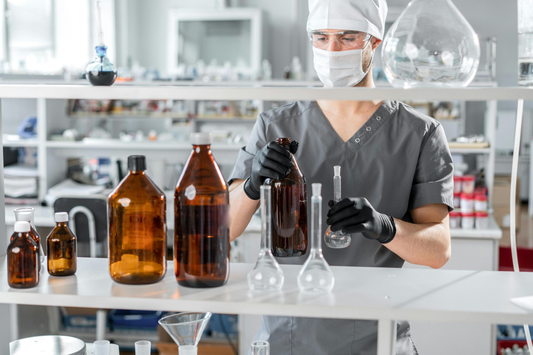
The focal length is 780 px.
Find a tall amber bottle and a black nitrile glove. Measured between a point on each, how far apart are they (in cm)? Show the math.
Tall amber bottle: at (201, 219), depth ≈ 135.9 cm
Black nitrile glove: at (361, 219), depth ≈ 146.4 cm
Offset across the image ≈ 29.2 cm
Depth offset = 146.4 - 135.9 = 10.5 cm
Straight-line distance = sqrt(offset across the image^2 + depth offset^2) = sqrt(29.2^2 + 10.5^2) = 31.0 cm
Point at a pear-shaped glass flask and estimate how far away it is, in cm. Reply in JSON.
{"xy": [316, 260], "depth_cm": 137.2}
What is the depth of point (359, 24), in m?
1.655
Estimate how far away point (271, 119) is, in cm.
194.7
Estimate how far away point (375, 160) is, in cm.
187.2
